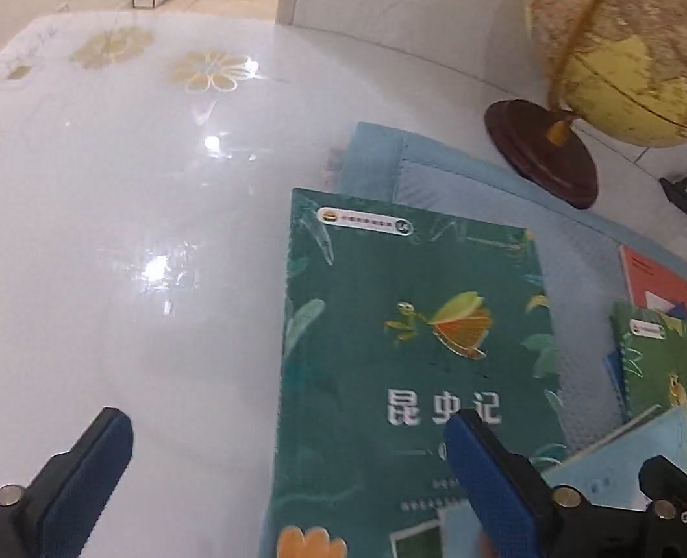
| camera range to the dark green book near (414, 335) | 0.197m. |
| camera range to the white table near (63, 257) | 0.181m. |
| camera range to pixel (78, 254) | 0.184m. |
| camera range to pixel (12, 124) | 0.217m. |
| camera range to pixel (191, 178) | 0.227m. |
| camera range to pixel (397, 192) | 0.249m. |
